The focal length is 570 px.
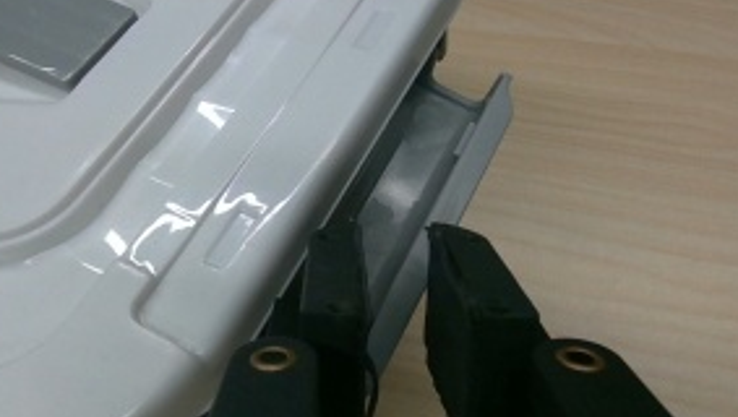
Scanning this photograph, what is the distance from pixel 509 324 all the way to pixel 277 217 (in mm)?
49

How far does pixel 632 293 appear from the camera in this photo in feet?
0.711

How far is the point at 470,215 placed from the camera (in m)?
0.242

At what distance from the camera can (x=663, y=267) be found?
0.221 metres

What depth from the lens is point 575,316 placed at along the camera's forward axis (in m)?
0.214

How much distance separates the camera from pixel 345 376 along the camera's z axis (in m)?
0.076

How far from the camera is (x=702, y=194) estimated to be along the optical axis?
0.775 feet

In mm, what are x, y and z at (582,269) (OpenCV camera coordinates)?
(83, 24, 224)

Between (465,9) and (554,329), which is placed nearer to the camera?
(554,329)

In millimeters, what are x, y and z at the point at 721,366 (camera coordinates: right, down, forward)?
(123, 55, 200)

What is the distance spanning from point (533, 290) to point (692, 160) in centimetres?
9.3

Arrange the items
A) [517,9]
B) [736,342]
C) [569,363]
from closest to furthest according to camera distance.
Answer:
[569,363], [736,342], [517,9]

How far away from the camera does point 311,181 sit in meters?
0.112

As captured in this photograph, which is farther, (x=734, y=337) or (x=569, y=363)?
(x=734, y=337)

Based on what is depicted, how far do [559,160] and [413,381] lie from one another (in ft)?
0.385

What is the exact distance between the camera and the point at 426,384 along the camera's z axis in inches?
8.09

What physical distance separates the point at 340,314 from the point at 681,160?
0.220 m

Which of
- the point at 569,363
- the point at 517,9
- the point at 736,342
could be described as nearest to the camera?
the point at 569,363

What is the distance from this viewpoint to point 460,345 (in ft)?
0.265

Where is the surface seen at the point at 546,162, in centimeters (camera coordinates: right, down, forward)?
(7.7, -2.0, 25.2)

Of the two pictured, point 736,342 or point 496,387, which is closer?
point 496,387

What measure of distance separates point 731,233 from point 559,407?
203 millimetres

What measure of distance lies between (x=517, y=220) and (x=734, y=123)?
106 mm
